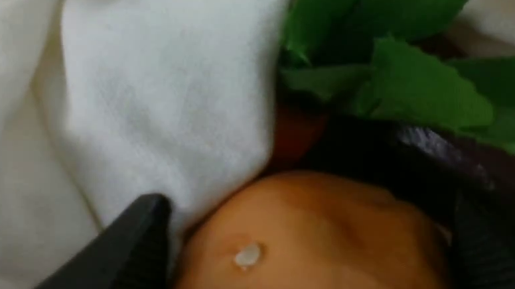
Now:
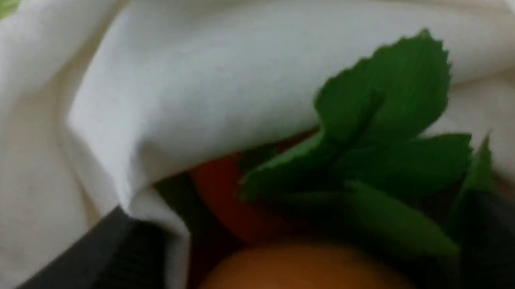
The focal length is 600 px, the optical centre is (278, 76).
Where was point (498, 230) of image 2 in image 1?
on the gripper
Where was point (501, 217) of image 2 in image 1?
on the gripper
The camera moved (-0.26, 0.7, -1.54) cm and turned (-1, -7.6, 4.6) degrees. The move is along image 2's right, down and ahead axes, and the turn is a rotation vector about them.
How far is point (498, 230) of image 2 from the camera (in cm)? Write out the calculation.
Same point in image 1: it moves with the camera, so can't triangulate
Depth ≈ 9.4 cm
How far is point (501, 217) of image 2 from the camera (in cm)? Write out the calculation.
Same point in image 1: it moves with the camera, so can't triangulate
Depth ≈ 9.5 cm
